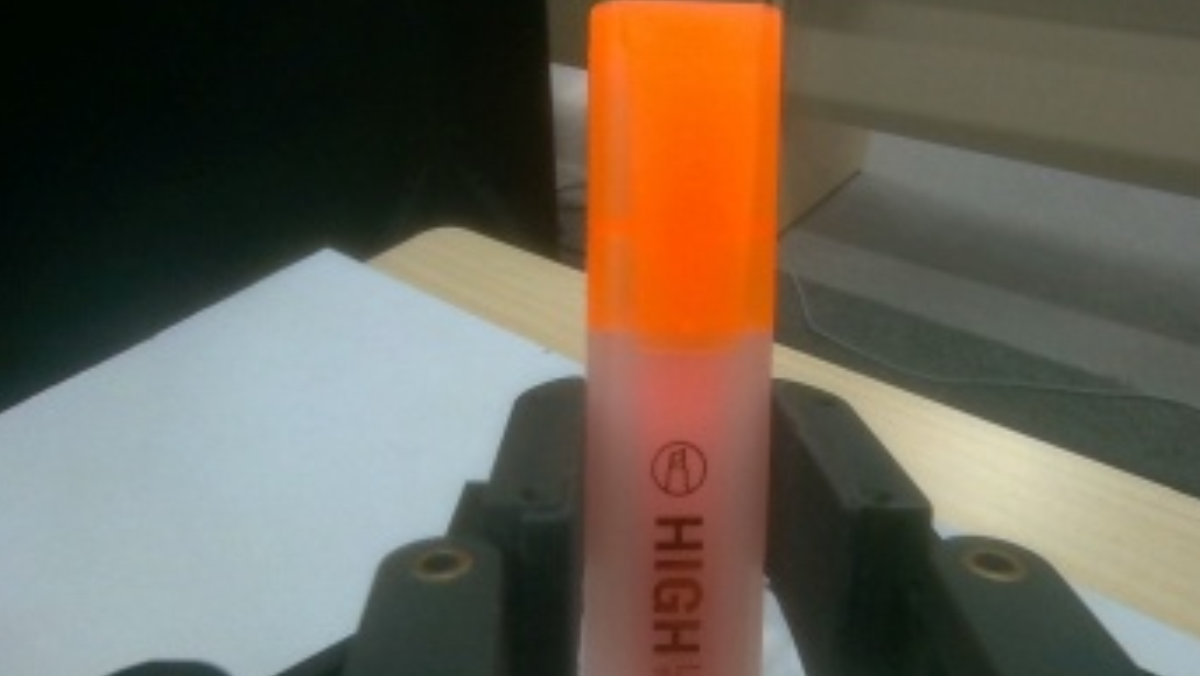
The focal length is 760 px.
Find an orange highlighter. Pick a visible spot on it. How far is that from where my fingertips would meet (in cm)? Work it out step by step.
Where the fingertips would meet: at (667, 433), depth ≈ 11.2 cm
Orange highlighter: at (683, 54), depth ≈ 7.2 cm
Ahead = object depth - fingertip depth = 7.2 - 11.2 = -4.0 cm
Right of the fingertips ≈ -0.2 cm
Down from the fingertips ≈ -3.8 cm
Distance = √(ahead² + right² + down²) = √((-4.0)² + (-0.2)² + (-3.8)²) = 5.5 cm
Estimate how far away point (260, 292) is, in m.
0.462
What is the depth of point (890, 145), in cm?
228.1
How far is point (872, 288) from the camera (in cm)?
169.2
